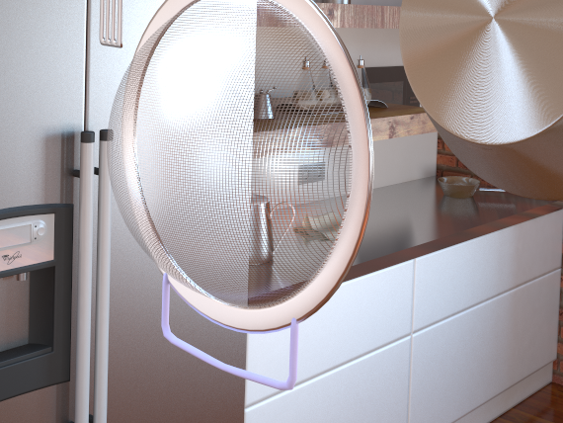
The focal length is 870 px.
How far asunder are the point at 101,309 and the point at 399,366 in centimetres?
138

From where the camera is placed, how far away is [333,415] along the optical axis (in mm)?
2944

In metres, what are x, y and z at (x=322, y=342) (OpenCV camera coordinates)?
(0.13, 0.40, 2.84)

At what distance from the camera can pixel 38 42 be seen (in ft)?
6.31

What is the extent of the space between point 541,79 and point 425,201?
11.3ft

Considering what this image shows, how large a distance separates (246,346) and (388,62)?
186cm

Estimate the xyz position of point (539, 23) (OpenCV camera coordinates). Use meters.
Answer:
(0.13, -0.09, 0.41)

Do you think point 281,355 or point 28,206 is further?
point 281,355

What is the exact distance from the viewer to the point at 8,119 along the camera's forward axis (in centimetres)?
191

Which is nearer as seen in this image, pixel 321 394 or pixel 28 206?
pixel 28 206

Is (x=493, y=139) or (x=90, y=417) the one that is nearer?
(x=493, y=139)

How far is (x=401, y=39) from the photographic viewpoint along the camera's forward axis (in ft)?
1.57

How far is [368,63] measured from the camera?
12.7 feet

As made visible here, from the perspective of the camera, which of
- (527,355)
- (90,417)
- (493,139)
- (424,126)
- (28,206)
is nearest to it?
(493,139)

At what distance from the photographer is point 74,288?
6.97ft

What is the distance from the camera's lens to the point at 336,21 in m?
2.70

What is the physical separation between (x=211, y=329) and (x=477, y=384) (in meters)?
1.54

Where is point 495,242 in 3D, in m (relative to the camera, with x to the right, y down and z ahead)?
(0.87, 0.13, 3.54)

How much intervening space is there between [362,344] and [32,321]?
123 centimetres

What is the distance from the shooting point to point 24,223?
1984 mm

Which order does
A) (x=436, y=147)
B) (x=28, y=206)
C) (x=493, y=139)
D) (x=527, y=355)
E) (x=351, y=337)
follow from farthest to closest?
(x=436, y=147), (x=527, y=355), (x=351, y=337), (x=28, y=206), (x=493, y=139)

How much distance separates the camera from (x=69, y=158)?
6.70ft

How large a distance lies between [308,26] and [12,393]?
167 centimetres
